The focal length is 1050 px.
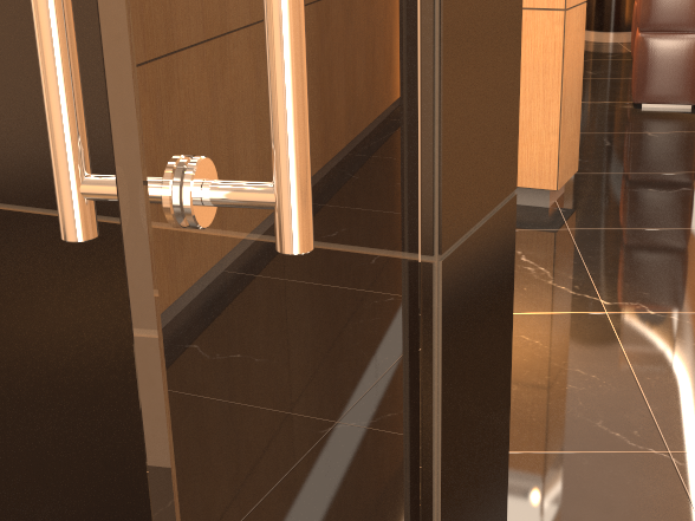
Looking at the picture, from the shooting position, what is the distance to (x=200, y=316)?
704mm

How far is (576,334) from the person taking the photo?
356cm

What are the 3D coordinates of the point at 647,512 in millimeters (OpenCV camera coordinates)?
(734, 617, 2523)

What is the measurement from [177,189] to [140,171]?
1.9 inches

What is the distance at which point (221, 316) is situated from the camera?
74cm

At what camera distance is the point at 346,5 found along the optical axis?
1.03m

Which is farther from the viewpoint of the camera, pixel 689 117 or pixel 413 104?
pixel 689 117

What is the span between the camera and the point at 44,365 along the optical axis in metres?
1.91

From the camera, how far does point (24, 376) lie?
1939 millimetres

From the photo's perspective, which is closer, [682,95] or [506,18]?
[506,18]

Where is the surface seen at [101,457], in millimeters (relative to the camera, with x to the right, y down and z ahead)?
(-447, 359, 1924)

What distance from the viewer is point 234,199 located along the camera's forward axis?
670mm

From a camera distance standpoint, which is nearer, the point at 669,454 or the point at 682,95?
the point at 669,454

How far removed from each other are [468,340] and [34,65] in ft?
2.69

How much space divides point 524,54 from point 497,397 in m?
3.16

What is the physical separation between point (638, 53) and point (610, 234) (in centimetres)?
295

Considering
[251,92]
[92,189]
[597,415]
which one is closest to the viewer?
[92,189]

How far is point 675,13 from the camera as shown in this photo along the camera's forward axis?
695cm

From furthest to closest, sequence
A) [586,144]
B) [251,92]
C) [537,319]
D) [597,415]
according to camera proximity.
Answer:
[586,144] → [537,319] → [597,415] → [251,92]

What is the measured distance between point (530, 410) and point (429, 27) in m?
1.85

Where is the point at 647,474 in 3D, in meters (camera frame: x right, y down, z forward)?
(0.78, 0.56, 2.69)

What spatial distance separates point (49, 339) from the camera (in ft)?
6.18

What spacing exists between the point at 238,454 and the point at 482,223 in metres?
0.96
